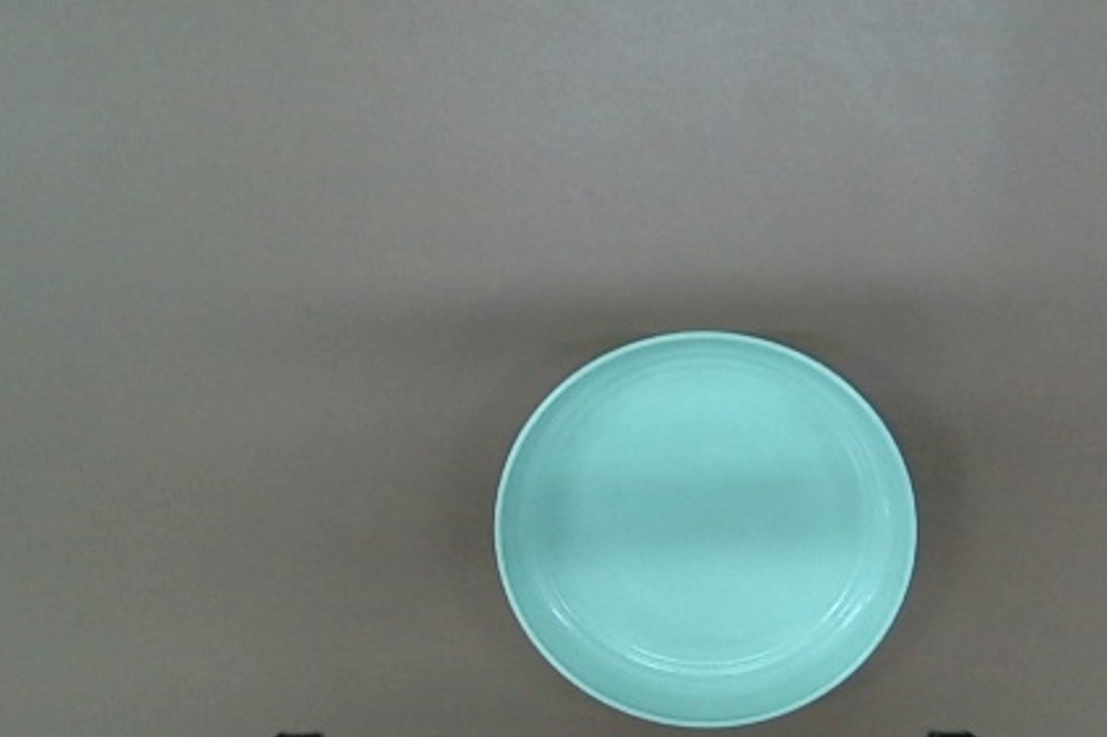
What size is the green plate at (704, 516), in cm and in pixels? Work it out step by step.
Physical size ≈ 19.7 cm
Edge pixels: (496, 528), (915, 528)
Size in pixels = 915 − 496 = 419 px
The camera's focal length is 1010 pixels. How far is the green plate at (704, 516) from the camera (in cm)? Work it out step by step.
Depth = focal length × physical size ÷ size in pixels = 1010 × 19.7 ÷ 419 = 47.5 cm
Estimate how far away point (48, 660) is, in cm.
51.9
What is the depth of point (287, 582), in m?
0.508
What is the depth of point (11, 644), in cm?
51.8
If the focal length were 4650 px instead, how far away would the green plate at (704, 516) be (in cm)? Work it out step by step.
Depth = focal length × physical size ÷ size in pixels = 4650 × 19.7 ÷ 419 = 218.6 cm
